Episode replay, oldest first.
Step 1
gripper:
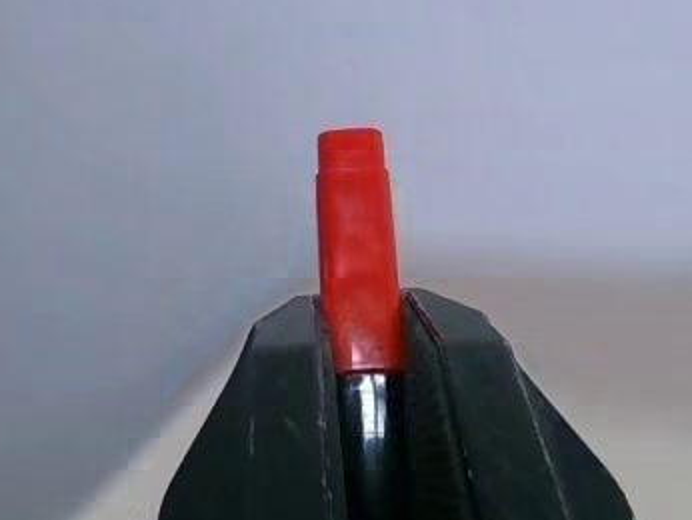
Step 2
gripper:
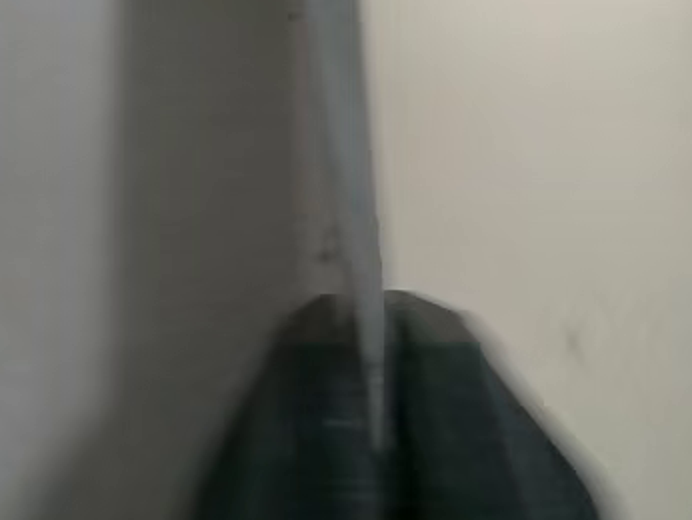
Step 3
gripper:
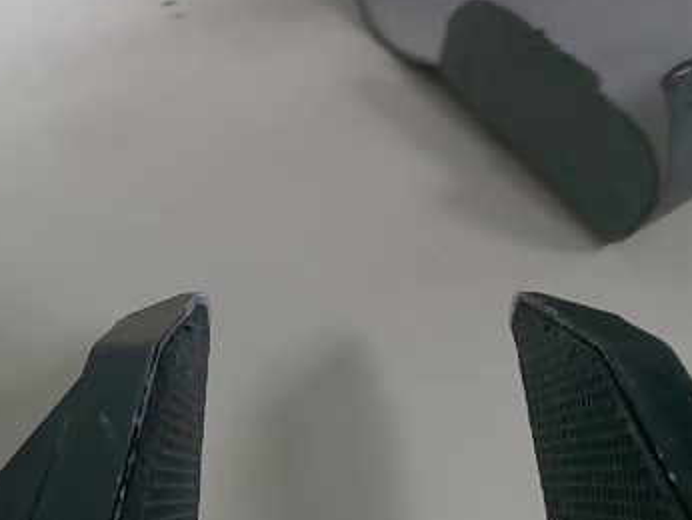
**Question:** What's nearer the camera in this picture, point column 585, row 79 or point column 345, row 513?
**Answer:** Point column 345, row 513.

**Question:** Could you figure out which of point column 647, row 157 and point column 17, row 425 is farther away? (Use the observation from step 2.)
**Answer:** Point column 647, row 157.

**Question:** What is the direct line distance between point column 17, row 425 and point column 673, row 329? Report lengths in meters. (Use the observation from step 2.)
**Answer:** 0.092 m.

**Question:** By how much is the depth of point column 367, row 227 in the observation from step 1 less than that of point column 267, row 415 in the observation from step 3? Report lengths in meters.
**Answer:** 0.022 m.

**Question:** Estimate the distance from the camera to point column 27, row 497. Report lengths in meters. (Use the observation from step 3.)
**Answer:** 0.063 m.

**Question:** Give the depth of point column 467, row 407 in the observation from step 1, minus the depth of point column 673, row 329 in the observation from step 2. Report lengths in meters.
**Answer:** -0.050 m.

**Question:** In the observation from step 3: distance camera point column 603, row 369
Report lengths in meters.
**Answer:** 0.078 m.

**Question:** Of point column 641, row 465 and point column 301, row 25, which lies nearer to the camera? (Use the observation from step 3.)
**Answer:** Point column 641, row 465.

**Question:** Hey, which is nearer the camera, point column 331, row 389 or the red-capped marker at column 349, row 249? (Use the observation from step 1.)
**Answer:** Point column 331, row 389.

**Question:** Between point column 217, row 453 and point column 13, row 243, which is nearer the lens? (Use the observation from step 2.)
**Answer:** Point column 217, row 453.

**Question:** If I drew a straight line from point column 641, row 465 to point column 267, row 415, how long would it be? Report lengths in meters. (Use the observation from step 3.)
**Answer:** 0.067 m.

